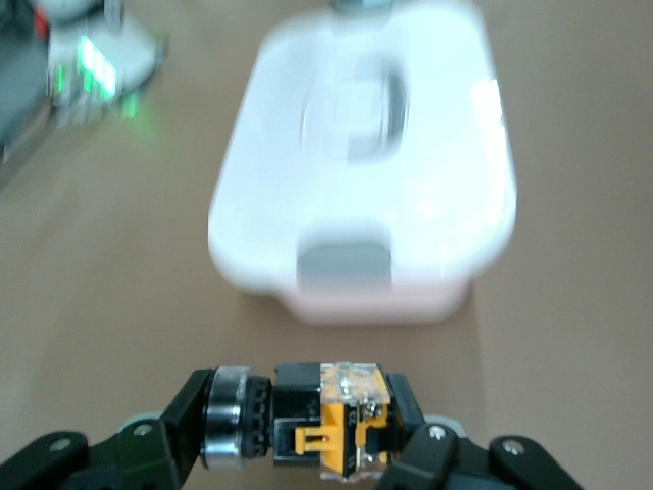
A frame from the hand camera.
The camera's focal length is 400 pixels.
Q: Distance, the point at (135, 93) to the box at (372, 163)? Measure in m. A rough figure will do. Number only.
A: 0.65
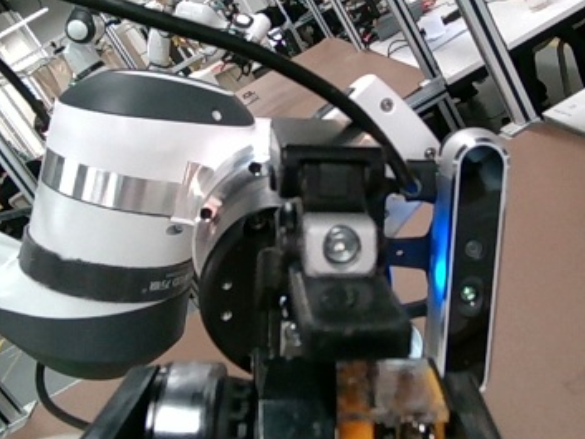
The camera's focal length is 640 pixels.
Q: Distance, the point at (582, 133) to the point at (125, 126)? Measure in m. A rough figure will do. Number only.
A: 0.97
